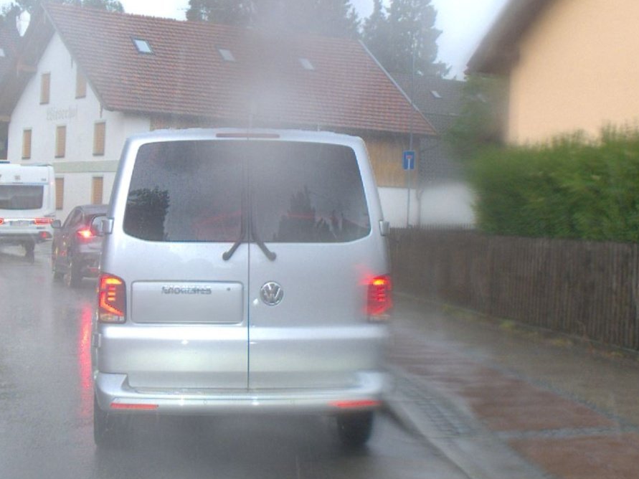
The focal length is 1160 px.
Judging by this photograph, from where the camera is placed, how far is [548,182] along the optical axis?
14024 mm

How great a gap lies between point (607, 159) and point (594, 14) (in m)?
7.34

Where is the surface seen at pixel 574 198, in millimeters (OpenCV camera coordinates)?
(2848, -448, 13191)

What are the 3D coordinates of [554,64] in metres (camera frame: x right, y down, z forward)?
(4.01, -2.87, 20.01)

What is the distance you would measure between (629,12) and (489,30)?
9.27 ft

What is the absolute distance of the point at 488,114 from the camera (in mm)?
40799

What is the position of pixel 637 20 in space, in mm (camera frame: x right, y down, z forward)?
(4975, -3283, 18424)

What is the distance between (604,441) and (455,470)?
1350 millimetres

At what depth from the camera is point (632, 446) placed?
24.4 feet

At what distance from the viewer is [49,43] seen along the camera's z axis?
163 ft

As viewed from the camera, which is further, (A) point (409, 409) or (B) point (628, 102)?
(B) point (628, 102)

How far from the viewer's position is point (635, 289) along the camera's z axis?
11.8 metres

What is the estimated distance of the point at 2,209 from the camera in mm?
32979

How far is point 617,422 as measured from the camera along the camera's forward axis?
321 inches

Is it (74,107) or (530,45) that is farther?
(74,107)

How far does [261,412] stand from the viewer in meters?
6.56

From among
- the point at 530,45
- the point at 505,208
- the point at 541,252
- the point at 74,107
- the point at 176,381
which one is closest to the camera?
the point at 176,381

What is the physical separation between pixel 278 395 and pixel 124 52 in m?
41.6

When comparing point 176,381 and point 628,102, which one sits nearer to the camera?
point 176,381

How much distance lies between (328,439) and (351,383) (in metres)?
0.33

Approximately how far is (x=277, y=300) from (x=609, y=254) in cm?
653

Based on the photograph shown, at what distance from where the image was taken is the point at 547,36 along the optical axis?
20.2 m

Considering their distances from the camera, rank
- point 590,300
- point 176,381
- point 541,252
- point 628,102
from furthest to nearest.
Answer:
point 628,102, point 541,252, point 590,300, point 176,381
